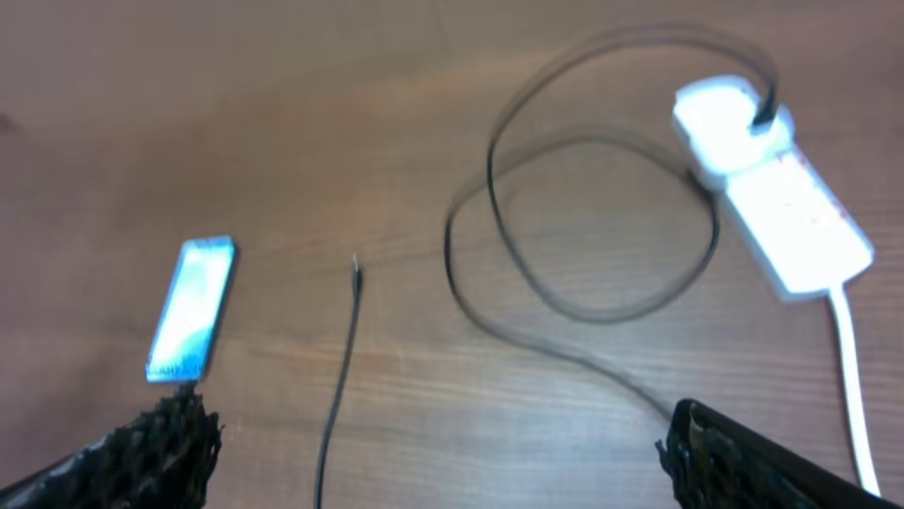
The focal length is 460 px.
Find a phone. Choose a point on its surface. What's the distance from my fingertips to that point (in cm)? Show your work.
Where the fingertips would meet: pixel (446, 421), depth ~ 9.5 cm
Phone: pixel (189, 318), depth ~ 50.0 cm
Forward = object depth - fingertip depth = 50.0 - 9.5 = 40.5 cm
Right of the fingertips ~ -28.2 cm
Down from the fingertips ~ 3.8 cm
Distance = sqrt(forward**2 + right**2 + down**2) = sqrt(40.5**2 + (-28.2)**2 + 3.8**2) = 49.5 cm
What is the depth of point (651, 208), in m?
0.42
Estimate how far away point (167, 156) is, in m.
0.66
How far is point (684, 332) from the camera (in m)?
0.36
